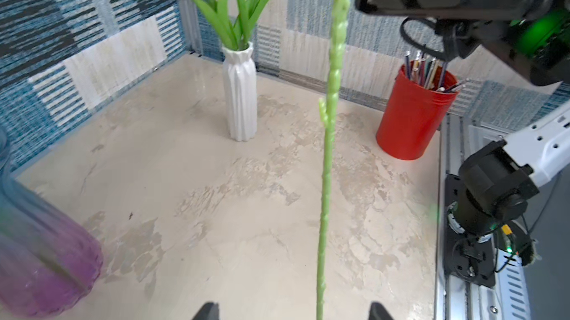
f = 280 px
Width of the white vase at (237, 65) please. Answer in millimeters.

56 mm

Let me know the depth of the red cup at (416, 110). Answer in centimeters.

50.8 cm

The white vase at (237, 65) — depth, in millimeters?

474 mm

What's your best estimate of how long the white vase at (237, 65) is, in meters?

0.175 m

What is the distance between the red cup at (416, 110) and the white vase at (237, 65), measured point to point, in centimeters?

32.4 cm

